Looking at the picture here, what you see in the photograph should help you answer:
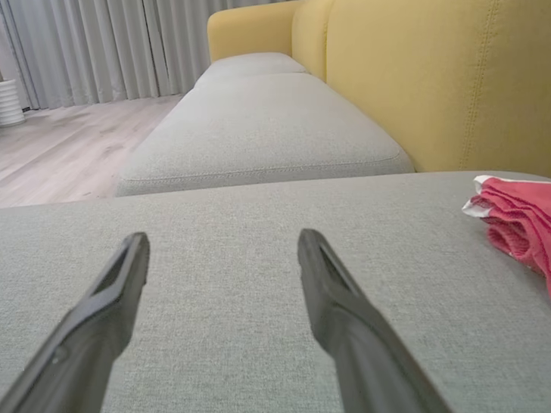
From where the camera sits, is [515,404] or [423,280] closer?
[515,404]

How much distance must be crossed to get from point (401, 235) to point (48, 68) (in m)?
4.093

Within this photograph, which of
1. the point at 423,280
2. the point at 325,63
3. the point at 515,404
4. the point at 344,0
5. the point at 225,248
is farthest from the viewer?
the point at 325,63

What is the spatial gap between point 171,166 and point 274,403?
0.536m

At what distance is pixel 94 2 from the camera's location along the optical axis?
10.587 feet

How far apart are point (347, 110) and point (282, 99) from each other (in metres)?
0.188

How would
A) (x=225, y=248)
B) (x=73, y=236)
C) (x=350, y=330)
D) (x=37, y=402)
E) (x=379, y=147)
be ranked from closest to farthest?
(x=37, y=402) < (x=350, y=330) < (x=225, y=248) < (x=73, y=236) < (x=379, y=147)

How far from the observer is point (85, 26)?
10.814 ft

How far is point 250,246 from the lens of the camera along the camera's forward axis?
1.092 feet

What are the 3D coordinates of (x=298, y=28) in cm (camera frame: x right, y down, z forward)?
(13.2, -106.5, 228.4)

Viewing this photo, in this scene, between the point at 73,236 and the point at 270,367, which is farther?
the point at 73,236

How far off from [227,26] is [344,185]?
8.533 ft

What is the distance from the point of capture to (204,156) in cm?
68.5

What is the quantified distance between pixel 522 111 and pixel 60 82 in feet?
12.974

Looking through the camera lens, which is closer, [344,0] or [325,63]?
[344,0]

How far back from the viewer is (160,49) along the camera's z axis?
3.446m

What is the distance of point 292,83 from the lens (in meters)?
1.283

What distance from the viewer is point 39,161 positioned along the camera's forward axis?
1.915 m

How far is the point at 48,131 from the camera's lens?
257.2 cm

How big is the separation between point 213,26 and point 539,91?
2.563 metres

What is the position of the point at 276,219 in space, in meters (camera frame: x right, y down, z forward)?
(0.000, 0.013, 0.377)

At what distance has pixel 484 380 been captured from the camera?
0.219 m

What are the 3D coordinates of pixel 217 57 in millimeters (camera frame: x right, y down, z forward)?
(-436, -1119, 2787)
